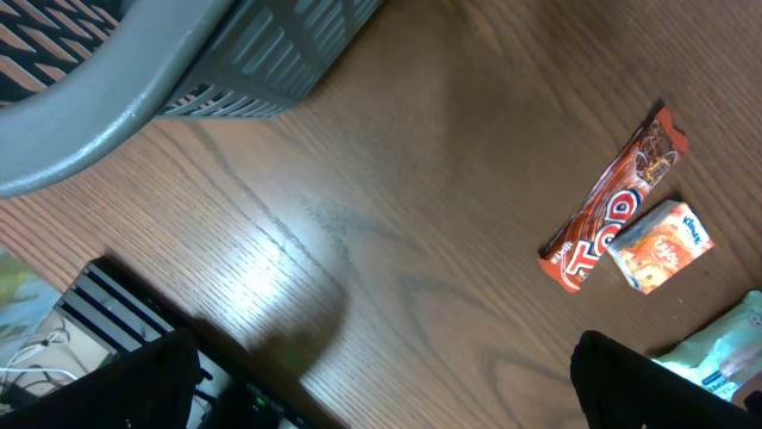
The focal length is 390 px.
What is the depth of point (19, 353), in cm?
37.4
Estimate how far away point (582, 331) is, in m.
0.378
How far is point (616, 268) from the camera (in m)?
0.370
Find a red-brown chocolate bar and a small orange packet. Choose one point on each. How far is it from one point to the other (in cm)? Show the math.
Red-brown chocolate bar: at (655, 149), depth ≈ 33.6 cm
Small orange packet: at (664, 240), depth ≈ 33.3 cm
Difference in the image plane ≈ 7.9 cm
Depth difference = 33.6 − 33.3 = 0.3 cm
Total distance = √(difference in the image plane² + depth difference²) = √(7.9² + 0.3²) = 7.9 cm
